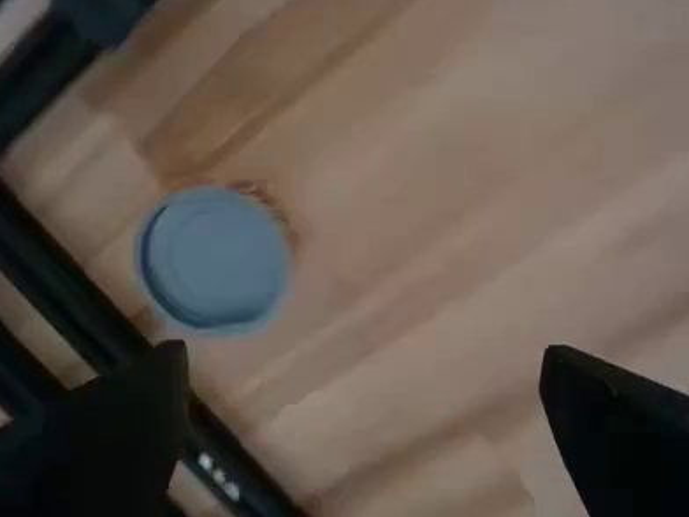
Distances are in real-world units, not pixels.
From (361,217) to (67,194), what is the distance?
132 millimetres

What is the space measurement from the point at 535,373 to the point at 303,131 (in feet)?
0.50

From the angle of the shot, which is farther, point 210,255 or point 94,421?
point 210,255

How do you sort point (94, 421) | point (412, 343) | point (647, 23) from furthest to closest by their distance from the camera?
point (412, 343) > point (647, 23) > point (94, 421)

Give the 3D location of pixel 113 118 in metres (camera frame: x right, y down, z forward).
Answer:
(-0.100, -0.060, 0.243)

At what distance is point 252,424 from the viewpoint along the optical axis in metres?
0.28

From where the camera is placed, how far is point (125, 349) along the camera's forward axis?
25.7 cm

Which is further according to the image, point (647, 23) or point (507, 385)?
point (507, 385)

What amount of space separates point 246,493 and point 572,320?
173 millimetres

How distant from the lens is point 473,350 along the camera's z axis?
0.863 feet

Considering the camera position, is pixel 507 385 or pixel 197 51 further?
pixel 507 385

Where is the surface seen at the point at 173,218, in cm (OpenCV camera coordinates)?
(-6.9, -1.6, 22.7)

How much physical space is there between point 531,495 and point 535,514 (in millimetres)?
12

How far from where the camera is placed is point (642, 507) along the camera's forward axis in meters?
0.08

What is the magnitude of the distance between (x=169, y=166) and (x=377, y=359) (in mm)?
128

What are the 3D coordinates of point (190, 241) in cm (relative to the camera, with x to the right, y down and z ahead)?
(-6.2, -0.7, 22.8)

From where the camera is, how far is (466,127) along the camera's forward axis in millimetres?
237

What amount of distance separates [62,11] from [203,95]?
0.06 meters

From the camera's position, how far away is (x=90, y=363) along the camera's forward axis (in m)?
0.26

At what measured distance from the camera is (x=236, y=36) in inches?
9.12

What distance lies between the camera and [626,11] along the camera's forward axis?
0.22 m

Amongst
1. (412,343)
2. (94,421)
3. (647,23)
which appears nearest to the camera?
(94,421)

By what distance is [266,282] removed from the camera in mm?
231
